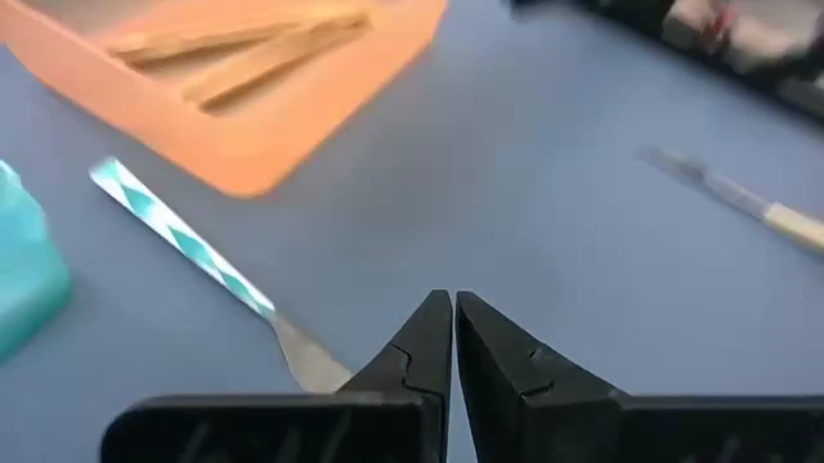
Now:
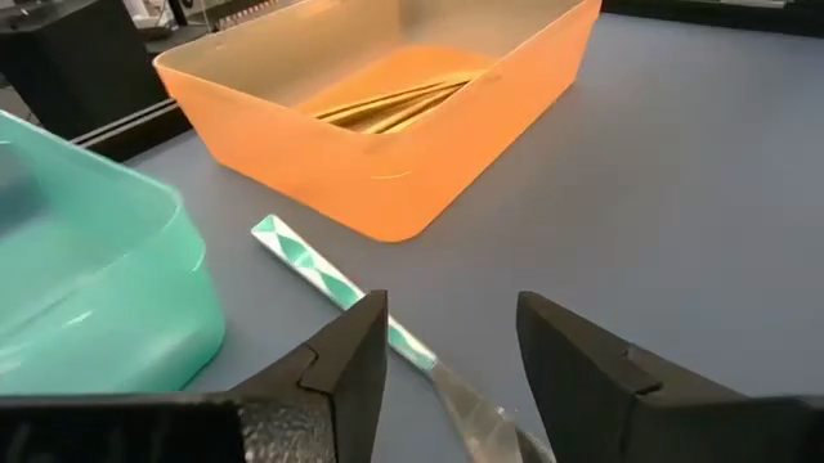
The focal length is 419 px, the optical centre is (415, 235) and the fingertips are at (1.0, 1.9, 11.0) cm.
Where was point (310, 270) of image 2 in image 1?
[159, 223]
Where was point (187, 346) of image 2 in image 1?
[32, 299]
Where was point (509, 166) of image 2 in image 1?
[357, 126]
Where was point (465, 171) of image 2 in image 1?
[313, 133]
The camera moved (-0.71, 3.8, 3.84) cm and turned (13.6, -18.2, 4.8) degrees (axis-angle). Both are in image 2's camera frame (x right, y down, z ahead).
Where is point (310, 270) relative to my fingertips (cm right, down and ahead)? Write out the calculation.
In image 1: (159, 223)
Lens distortion: small
Corrected for the turn = (159, 223) rotated by (-13.6, 18.2, -4.8) degrees = (317, 334)
Shift in y = 334 - 270 = 64 px
Pixels from centre = 334 - 235 = 99 px
Depth = (focal length × move down - pixels from centre × move ahead) / shift = (419 × 3.8 - 99 × 3.84) / 64 = (1592.2 - 380.16) / 64 = 1212.04 / 64 = 18.9 cm
Right of the camera = (x - centre x) × depth / focal length = (310 - 415) × 18.9 / 419 = -4.7 cm
Down from the camera = (y - centre y) × depth / focal length = (270 - 235) × 18.9 / 419 = 1.6 cm
Offset = (right, down, depth) - fingertips = (-4.7, 1.6, 18.9) - (1.0, 1.9, 11.0) = (-5.7, -0.3, 7.9) cm
Is that point where the fingertips would close? no
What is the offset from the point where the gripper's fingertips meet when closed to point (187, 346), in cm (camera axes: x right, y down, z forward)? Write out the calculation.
In image 1: (32, 299)
Lens distortion: small
Corrected for the turn = (32, 299) rotated by (-13.6, 18.2, -4.8) degrees = (220, 406)
Shift in y = 406 - 346 = 60 px
Pixels from centre = 406 - 235 = 171 px
Depth = (focal length × move down - pixels from centre × move ahead) / shift = (419 × 3.8 - 171 × 3.84) / 60 = (1592.2 - 656.64) / 60 = 935.56 / 60 = 15.6 cm
Right of the camera = (x - centre x) × depth / focal length = (187 - 415) × 15.6 / 419 = -8.5 cm
Down from the camera = (y - centre y) × depth / focal length = (346 - 235) × 15.6 / 419 = 4.1 cm
Offset = (right, down, depth) - fingertips = (-8.5, 4.1, 15.6) - (1.0, 1.9, 11.0) = (-9.5, 2.2, 4.6) cm
Is that point where the fingertips would close? no
